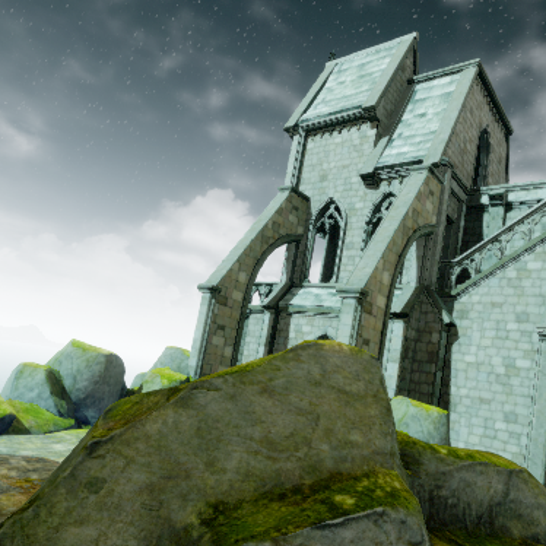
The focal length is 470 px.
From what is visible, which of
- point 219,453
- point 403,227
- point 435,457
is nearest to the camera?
point 219,453

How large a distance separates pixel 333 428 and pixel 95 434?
10.2 ft

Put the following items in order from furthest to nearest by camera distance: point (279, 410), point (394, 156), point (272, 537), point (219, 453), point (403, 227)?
point (394, 156) → point (403, 227) → point (279, 410) → point (219, 453) → point (272, 537)

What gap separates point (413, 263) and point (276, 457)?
14495mm

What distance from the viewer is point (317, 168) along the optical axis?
2437 centimetres

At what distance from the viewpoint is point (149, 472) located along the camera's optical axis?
17.9ft

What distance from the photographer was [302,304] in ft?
69.6

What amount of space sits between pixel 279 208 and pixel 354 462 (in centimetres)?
1739

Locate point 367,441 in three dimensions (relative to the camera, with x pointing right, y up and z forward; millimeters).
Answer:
(1324, -2359, 6235)

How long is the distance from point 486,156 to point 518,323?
11.6m

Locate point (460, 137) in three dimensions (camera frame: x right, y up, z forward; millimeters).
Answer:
(8621, 6073, 21569)

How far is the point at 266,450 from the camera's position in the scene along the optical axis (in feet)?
19.2

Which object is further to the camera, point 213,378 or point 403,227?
point 403,227

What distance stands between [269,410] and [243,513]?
1437 mm

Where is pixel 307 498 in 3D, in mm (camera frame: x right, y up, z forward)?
(418, -2701, 5314)

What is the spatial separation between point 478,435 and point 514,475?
9.81 meters

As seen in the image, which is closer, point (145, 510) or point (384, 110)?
point (145, 510)

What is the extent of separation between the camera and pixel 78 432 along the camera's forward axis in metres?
13.7

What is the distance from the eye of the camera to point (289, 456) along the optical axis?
5.86 metres

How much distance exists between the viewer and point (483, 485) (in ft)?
23.3

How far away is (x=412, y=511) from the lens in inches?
201

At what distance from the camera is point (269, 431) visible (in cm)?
606

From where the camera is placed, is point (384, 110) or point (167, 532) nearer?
point (167, 532)
